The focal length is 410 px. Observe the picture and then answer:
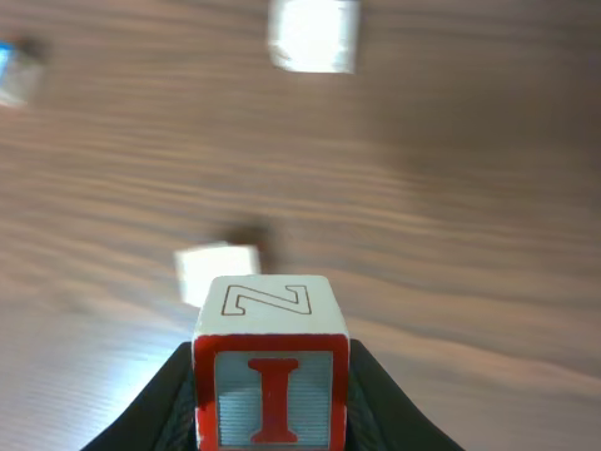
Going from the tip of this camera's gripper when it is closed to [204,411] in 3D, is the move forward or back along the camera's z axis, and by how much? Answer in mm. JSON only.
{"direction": "back", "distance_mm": 18}

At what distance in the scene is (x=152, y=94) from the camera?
0.26 metres

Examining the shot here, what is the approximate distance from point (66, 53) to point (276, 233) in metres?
0.19

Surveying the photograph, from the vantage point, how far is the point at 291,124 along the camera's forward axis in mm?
247

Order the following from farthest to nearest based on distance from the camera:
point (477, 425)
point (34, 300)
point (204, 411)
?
point (34, 300)
point (477, 425)
point (204, 411)

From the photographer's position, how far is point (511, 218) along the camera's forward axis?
0.767 ft

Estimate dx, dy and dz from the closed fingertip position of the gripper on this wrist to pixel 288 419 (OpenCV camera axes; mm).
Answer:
(6, 2, -18)

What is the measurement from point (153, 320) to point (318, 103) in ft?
0.55

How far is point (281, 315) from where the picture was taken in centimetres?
8.1

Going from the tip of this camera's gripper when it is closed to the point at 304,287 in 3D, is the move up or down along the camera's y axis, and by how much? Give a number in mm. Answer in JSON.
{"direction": "up", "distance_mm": 20}

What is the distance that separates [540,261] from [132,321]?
23.9 cm

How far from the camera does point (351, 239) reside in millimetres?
239

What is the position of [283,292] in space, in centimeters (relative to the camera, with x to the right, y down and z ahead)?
(-0.4, 1.5, 9.1)

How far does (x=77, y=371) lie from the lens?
0.809 ft

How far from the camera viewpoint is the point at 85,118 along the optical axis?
25.8cm

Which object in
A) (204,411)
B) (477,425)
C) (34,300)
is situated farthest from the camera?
(34,300)

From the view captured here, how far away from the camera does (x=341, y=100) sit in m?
0.25

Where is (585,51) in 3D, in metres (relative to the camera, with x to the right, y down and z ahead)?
(0.157, -0.096, 0.237)

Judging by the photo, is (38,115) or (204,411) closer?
(204,411)

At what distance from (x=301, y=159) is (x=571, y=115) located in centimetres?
15.0

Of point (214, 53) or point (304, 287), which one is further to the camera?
point (214, 53)

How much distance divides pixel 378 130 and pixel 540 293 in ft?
0.41

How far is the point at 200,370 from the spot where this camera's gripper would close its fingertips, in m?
0.02

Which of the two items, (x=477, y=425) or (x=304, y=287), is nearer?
(x=304, y=287)

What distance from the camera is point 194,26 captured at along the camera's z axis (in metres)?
0.26

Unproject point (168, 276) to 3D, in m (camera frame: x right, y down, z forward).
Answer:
(-0.082, 0.032, 0.246)

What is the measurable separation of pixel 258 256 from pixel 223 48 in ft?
0.44
